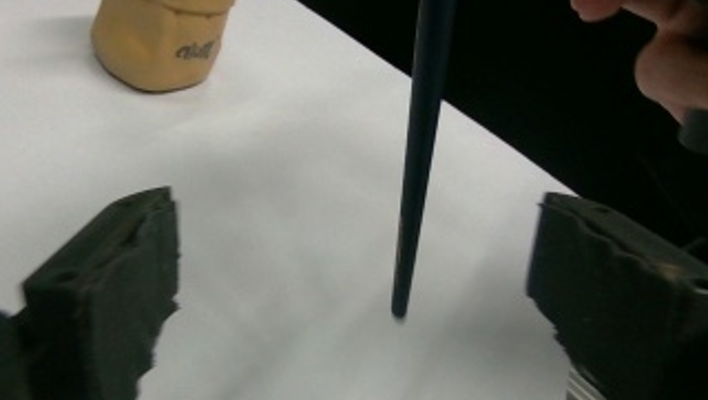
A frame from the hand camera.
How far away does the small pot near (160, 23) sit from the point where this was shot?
0.278 meters
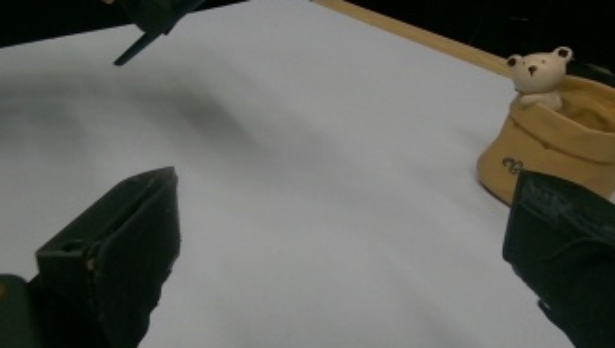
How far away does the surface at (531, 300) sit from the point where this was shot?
0.229 meters
